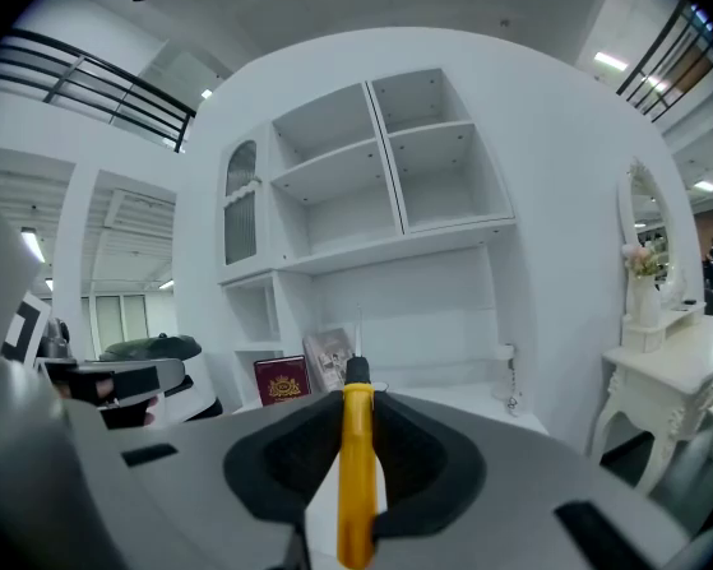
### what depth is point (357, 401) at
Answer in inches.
3.9 inches.

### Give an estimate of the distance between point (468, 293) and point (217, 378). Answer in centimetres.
161.3 centimetres.

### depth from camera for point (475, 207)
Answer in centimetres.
62.7 centimetres.

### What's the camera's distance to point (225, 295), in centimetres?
69.6 centimetres.

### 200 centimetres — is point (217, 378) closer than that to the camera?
Yes.

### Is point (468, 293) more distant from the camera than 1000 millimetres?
No.

